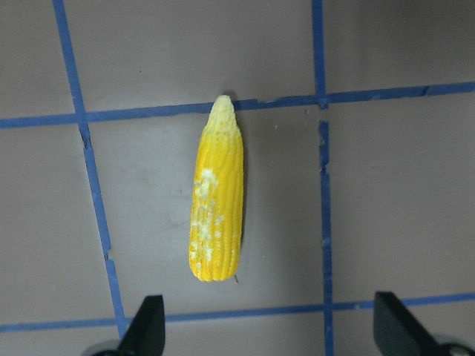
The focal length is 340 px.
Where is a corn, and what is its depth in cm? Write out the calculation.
Position in the image: (217, 205)
Edge pixels: (212, 280), (223, 95)
Span in pixels = √((223 − 212)² + (280 − 95)²) = 185 px
Real span ≈ 18.0 cm
Distance from the camera = focal length × real span / span in pixels = 340 × 18.0 / 185 = 33.1 cm
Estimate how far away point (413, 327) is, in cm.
11.5
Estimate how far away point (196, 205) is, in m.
0.33
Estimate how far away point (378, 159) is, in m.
0.35
